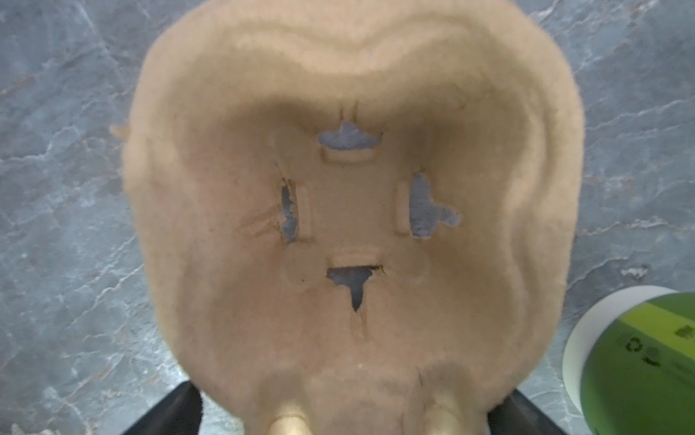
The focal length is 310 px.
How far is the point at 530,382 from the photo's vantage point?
0.132m

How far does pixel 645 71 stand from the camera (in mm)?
112

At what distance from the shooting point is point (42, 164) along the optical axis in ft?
0.375

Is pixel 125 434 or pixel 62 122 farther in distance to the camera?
pixel 62 122

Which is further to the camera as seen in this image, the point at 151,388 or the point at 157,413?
the point at 151,388

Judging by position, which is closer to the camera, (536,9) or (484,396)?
(484,396)

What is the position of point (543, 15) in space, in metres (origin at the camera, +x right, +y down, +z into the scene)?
(0.068, -0.065, 0.109)

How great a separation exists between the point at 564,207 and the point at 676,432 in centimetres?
6.8

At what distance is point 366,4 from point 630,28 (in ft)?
0.352

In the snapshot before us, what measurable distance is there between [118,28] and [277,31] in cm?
8.1

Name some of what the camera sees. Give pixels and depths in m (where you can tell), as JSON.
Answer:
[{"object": "pulp cup carrier", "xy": [351, 220]}, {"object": "table", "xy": [19, 149], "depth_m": 0.113}]

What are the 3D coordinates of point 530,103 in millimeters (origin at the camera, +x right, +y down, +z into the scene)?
(39, -23, 67)

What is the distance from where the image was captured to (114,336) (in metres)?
0.125

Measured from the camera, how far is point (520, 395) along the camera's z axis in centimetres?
8.3

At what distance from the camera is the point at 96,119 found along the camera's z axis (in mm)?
112

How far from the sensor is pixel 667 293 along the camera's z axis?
117 millimetres

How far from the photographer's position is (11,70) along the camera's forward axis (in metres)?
0.109
